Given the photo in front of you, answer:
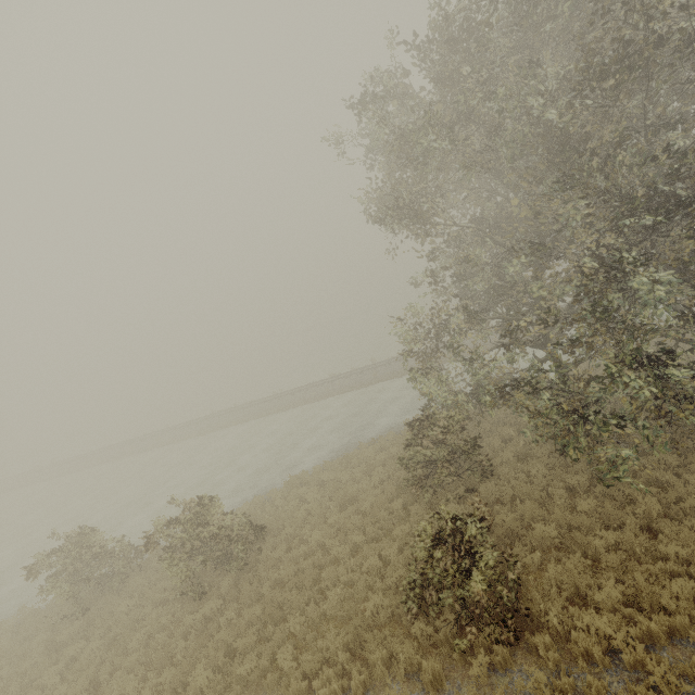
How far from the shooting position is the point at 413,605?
8.15m

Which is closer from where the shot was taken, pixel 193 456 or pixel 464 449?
pixel 464 449

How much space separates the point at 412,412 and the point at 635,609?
1539 cm

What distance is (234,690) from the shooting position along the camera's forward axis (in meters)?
8.16

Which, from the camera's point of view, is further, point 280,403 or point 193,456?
point 280,403

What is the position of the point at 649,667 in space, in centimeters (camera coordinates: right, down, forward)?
(496, 525, 570)

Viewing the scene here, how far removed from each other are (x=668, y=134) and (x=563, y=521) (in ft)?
32.6

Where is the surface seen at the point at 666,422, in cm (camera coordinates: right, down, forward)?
(803, 190, 875)

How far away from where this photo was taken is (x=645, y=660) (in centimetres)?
603

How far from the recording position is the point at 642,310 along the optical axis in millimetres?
8273

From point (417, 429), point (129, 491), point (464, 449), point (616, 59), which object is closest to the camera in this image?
point (616, 59)

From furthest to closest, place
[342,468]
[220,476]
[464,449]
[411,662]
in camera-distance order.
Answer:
[220,476]
[342,468]
[464,449]
[411,662]

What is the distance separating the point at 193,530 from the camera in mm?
10883

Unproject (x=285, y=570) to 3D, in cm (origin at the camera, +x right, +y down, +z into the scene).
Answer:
(-202, 722, 1125)

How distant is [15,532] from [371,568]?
105ft

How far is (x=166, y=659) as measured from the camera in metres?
9.43

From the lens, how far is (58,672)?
10.5 metres

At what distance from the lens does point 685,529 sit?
7699 millimetres

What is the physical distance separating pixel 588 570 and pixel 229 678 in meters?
8.77

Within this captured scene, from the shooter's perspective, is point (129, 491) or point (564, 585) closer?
point (564, 585)

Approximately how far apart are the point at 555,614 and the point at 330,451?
46.5 ft

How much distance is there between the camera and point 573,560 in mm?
7949

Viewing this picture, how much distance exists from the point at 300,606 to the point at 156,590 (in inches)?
246
